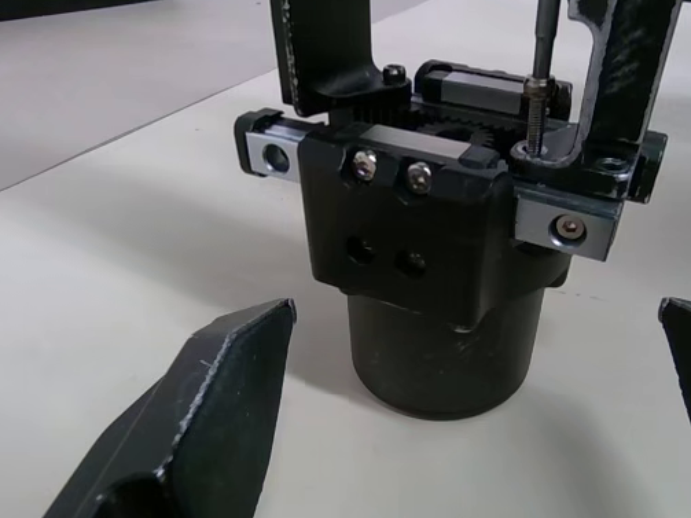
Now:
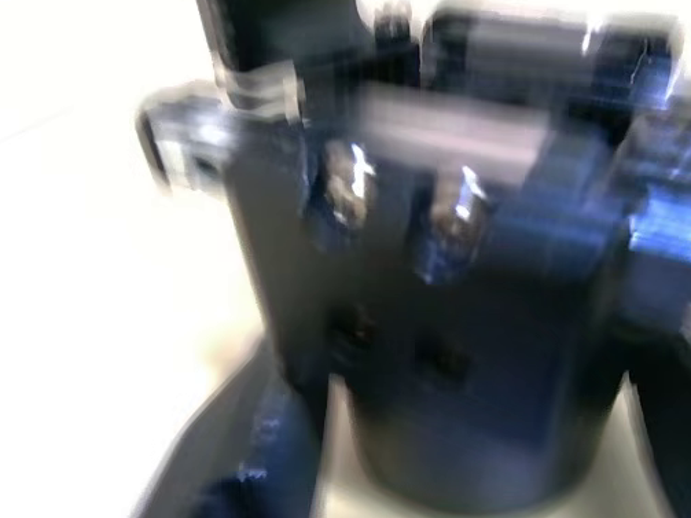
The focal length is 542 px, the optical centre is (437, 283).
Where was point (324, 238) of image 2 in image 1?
[354, 201]
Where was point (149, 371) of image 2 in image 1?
[204, 322]
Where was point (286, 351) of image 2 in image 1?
[323, 275]
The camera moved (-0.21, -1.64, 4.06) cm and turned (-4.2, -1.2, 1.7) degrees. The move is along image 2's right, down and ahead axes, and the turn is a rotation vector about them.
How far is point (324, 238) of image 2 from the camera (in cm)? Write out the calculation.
In image 1: (354, 201)
Lens distortion: small
Corrected for the turn = (354, 201) rotated by (4.2, 1.2, -1.7) degrees = (362, 163)
Parallax in y = 163 − 238 = -75 px
Pixels from centre = 163 − 283 = -120 px
Depth = (focal length × move down − pixels from centre × move ahead) / parallax = (542 × (-1.64) − (-120) × 4.06) / (-75) = (-888.88 − (-487.2)) / (-75) = -401.68 / (-75) = 5.4 cm
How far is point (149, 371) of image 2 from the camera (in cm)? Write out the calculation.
In image 1: (204, 322)
Lens distortion: small
Corrected for the turn = (204, 322) rotated by (4.2, 1.2, -1.7) degrees = (219, 289)
Parallax in y = 289 − 371 = -82 px
Pixels from centre = 289 − 283 = 6 px
Depth = (focal length × move down − pixels from centre × move ahead) / parallax = (542 × (-1.64) − 6 × 4.06) / (-82) = (-888.88 − 24.36) / (-82) = -913.24 / (-82) = 11.1 cm
